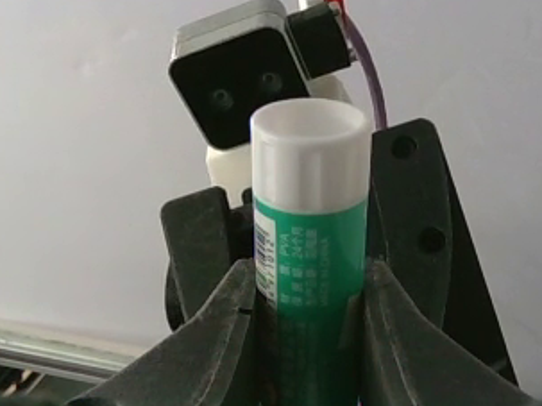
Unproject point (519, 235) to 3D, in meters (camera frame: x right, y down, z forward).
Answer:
(0.276, 0.036, 0.765)

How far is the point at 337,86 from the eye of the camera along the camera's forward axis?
0.812ft

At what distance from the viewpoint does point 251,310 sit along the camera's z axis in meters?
0.12

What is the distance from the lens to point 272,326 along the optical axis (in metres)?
0.12

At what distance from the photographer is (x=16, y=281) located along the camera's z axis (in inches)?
37.75

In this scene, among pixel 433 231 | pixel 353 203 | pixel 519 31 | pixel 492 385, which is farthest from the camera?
pixel 519 31

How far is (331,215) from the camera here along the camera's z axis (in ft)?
0.37

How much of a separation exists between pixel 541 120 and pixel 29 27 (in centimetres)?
57.4

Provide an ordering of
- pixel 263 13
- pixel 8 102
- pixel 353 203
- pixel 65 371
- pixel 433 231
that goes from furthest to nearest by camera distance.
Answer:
pixel 65 371, pixel 8 102, pixel 263 13, pixel 433 231, pixel 353 203

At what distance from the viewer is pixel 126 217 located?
87.8 cm

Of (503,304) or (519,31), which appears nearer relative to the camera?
(519,31)

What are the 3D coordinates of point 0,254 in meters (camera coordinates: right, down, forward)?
(-0.353, 0.067, 0.948)

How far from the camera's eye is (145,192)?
0.86 meters

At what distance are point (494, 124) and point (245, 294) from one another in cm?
65.3

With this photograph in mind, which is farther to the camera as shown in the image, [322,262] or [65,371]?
[65,371]

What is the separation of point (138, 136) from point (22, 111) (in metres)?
0.15

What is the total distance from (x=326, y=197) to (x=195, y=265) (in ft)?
0.37

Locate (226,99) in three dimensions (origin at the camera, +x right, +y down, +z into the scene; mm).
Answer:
(-15, -36, 243)

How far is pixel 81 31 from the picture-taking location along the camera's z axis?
79.6 centimetres

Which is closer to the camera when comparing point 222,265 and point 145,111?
point 222,265

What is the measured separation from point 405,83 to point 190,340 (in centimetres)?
66.4

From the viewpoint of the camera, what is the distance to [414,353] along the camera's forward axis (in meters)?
0.09
